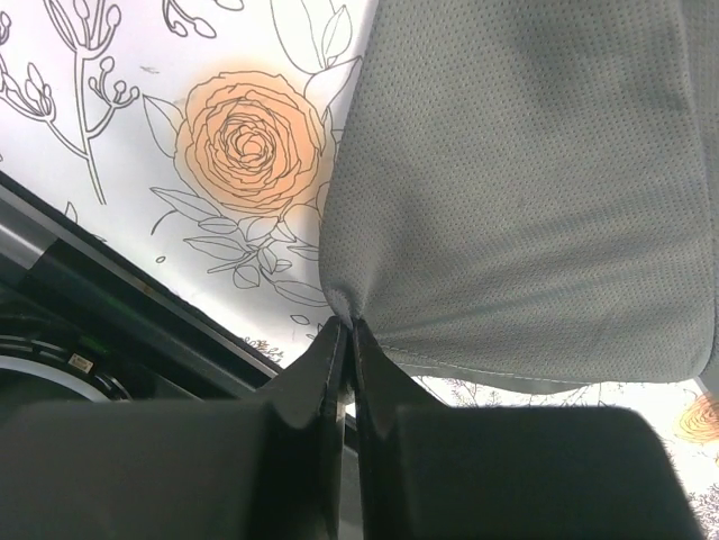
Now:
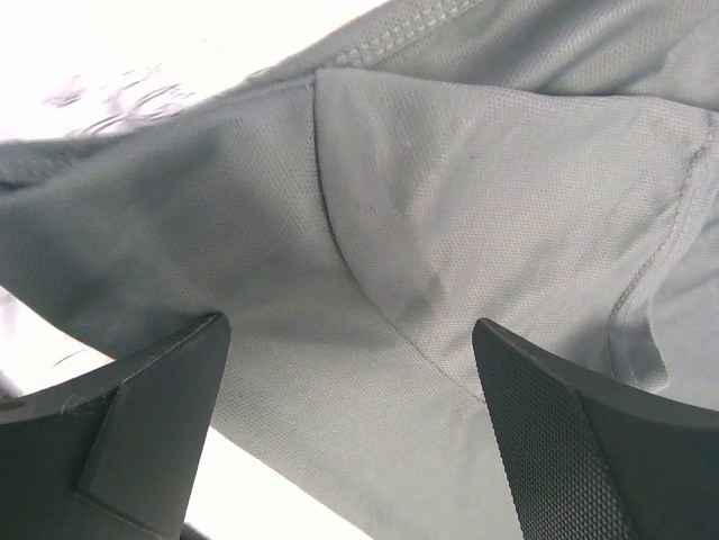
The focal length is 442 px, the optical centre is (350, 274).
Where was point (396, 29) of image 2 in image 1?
out of view
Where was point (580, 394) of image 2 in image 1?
on the gripper
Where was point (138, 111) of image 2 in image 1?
out of view
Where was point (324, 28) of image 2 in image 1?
out of view
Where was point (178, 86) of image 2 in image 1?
out of view
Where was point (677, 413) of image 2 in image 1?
on the gripper
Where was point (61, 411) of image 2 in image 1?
on the gripper
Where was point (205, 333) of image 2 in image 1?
on the gripper
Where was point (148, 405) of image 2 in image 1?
on the gripper
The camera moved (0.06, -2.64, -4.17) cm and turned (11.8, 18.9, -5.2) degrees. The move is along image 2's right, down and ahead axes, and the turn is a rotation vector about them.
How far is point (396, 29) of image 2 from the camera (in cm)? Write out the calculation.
Same point in image 1: out of view, so can't triangulate
Depth by eye ~ 12.8 cm
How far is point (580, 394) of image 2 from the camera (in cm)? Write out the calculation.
Same point in image 1: it moves with the camera, so can't triangulate
Depth by eye ~ 8.2 cm
